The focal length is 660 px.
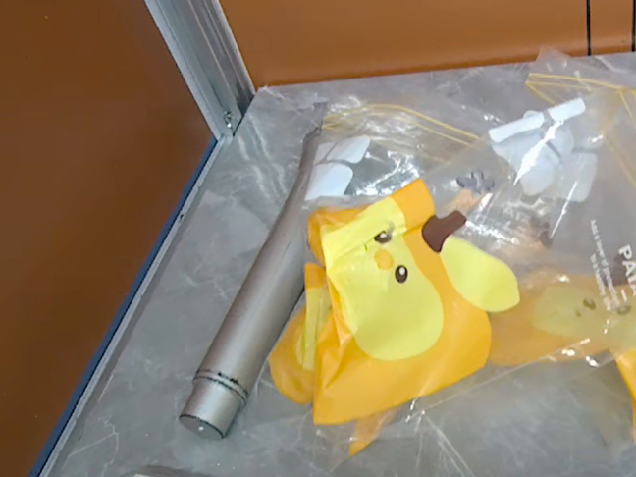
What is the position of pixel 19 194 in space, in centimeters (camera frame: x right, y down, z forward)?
(-16.7, -2.1, 44.3)

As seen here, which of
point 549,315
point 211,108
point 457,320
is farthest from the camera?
point 211,108

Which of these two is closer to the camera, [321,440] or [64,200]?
[321,440]

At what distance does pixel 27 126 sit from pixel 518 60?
37.5cm

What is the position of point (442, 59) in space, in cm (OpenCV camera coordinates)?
(11.4, -14.8, 59.6)

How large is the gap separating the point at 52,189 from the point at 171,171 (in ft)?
0.437

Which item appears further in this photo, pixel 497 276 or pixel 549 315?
pixel 497 276

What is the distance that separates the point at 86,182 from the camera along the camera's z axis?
1.627ft

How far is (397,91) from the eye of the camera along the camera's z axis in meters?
0.562

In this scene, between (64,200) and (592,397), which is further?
(64,200)

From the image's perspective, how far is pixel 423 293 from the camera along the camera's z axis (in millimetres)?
297

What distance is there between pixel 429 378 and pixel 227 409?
0.122 m

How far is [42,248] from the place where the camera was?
453 mm

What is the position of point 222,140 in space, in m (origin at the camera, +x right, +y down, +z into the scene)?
(-0.081, -0.083, 0.671)

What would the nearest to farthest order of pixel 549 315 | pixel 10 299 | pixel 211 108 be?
pixel 549 315 < pixel 10 299 < pixel 211 108

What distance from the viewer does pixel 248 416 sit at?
1.241ft

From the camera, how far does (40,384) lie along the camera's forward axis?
0.437 metres

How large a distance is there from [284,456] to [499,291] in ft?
0.464

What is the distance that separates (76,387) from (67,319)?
0.133 feet

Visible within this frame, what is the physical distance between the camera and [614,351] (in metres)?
0.261

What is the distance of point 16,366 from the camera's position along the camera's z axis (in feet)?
1.398

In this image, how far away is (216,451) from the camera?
14.53 inches

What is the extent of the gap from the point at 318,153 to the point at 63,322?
189 mm
